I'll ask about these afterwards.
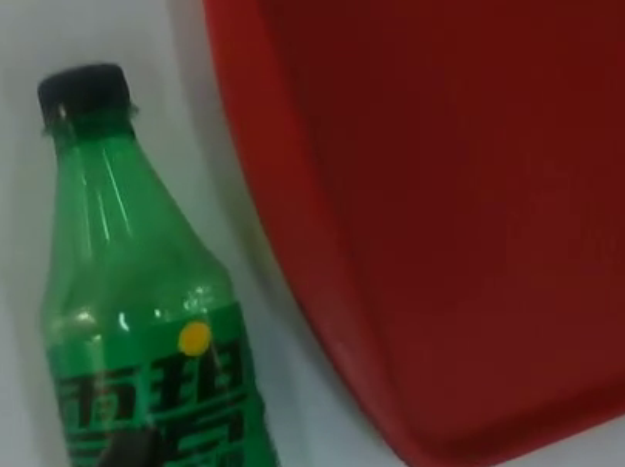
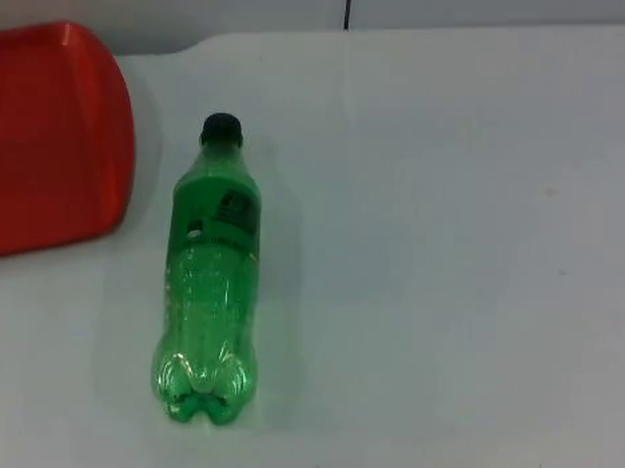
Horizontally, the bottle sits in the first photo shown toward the left.
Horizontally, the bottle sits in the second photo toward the left.
